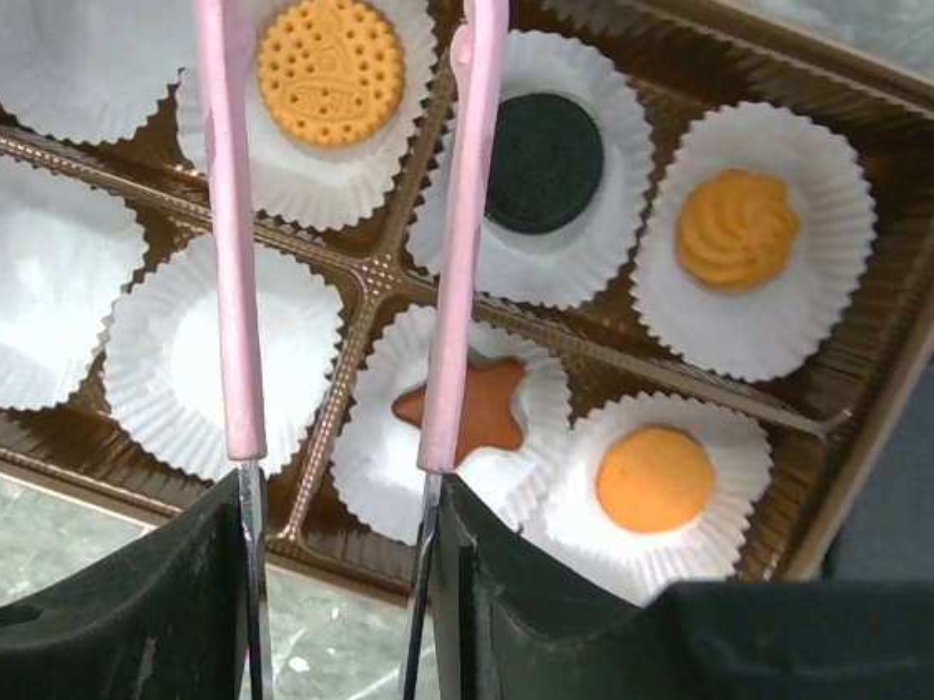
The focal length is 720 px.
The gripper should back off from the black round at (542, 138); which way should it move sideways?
Left.
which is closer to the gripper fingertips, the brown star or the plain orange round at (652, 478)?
The brown star.
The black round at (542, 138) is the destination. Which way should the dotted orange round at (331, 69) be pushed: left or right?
Right.
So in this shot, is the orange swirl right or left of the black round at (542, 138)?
Right.
